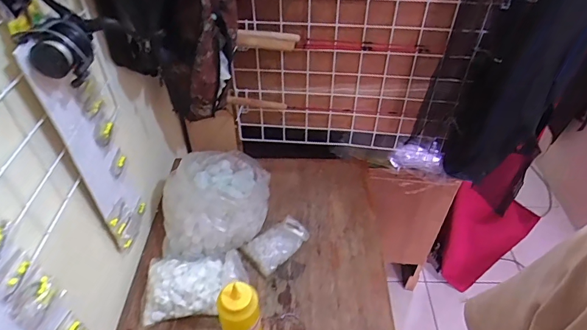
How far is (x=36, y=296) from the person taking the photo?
429 millimetres

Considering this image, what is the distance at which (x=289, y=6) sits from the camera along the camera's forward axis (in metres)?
0.791

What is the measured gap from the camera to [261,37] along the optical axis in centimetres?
83.1

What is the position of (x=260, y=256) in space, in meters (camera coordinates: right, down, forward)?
(-0.065, 0.180, 0.780)

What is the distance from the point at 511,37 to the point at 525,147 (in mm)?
289

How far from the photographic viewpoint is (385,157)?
107.1 centimetres

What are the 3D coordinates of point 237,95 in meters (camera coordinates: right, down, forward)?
(-0.135, -0.166, 0.951)

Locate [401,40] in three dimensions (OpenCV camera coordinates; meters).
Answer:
(0.222, -0.256, 0.815)

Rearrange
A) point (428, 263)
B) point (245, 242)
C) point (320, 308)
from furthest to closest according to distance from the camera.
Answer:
point (428, 263) > point (245, 242) > point (320, 308)

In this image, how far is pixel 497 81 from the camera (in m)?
0.801

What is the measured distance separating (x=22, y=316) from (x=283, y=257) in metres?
0.450

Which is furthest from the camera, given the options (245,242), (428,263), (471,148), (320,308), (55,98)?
(428,263)

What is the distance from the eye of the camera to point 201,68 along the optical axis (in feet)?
2.350

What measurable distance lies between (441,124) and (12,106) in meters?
0.850

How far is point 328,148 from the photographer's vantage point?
1.067 metres

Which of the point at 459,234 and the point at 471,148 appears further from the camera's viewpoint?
the point at 459,234

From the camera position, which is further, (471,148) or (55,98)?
(471,148)

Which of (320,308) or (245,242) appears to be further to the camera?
(245,242)

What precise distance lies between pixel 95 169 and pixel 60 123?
0.334 ft

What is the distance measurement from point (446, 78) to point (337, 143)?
0.312m

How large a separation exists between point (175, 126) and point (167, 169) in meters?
0.114

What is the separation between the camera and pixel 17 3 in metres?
0.412

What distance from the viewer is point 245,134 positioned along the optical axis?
1.043 metres
